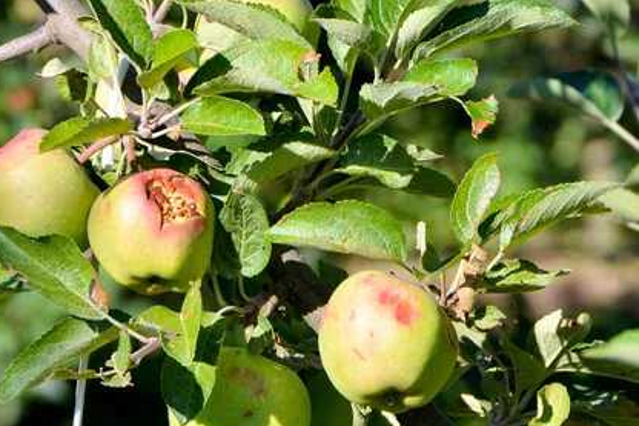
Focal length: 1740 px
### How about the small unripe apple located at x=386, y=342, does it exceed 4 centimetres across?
Yes.

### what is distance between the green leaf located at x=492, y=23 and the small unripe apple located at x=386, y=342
About 16.3 centimetres apart.

